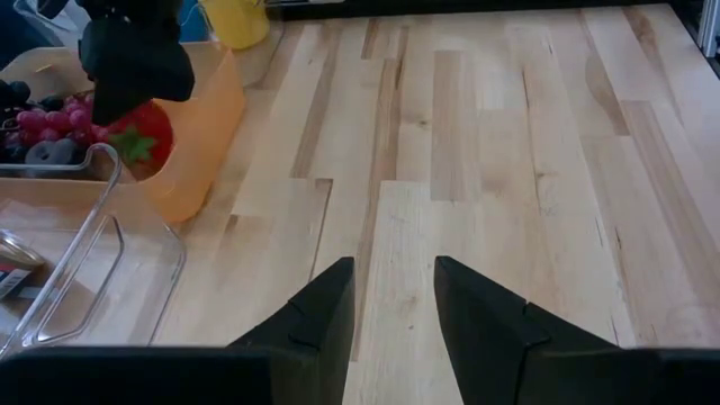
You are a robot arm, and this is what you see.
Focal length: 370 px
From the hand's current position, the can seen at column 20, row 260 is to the left.
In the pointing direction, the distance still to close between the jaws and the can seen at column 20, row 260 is 0.149 m.
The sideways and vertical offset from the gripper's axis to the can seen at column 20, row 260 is 0.275 m to the left and 0.079 m down.
